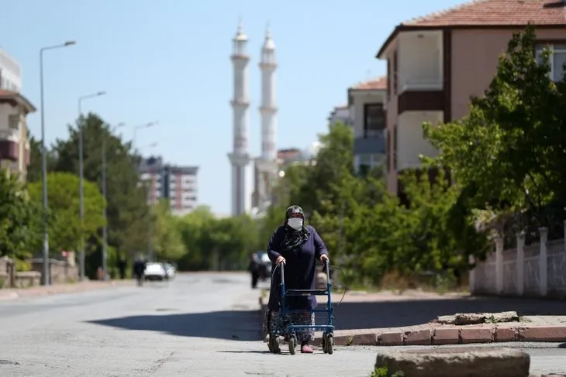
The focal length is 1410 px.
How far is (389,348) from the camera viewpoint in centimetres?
1753

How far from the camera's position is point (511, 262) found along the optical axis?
113 ft

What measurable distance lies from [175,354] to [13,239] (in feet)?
129

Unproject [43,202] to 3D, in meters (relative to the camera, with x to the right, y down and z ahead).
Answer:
(-10.56, 0.62, 62.34)

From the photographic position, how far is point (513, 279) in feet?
111

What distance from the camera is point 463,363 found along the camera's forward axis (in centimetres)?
1095

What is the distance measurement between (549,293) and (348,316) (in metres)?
5.97

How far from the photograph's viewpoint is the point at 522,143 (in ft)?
98.1

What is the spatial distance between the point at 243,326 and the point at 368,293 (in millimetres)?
17101

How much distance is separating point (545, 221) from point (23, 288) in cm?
3025

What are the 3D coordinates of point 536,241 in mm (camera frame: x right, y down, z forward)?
(5801, 1204, 32250)

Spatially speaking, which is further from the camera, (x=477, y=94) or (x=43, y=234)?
(x=43, y=234)

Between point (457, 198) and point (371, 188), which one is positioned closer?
point (457, 198)

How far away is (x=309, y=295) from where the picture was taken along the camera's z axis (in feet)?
53.9

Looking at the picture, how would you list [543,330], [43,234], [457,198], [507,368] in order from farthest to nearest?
1. [43,234]
2. [457,198]
3. [543,330]
4. [507,368]

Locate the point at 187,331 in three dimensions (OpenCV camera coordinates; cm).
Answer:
(-158, 236, 2323)

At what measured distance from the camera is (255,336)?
22.4 metres

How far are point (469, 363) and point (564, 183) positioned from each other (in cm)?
1943

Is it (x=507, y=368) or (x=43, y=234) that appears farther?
(x=43, y=234)

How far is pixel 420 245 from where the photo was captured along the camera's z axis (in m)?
48.2

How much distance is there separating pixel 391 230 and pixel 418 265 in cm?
240

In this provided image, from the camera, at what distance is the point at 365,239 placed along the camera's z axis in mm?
51688

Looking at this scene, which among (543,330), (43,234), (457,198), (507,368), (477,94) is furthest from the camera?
(43,234)
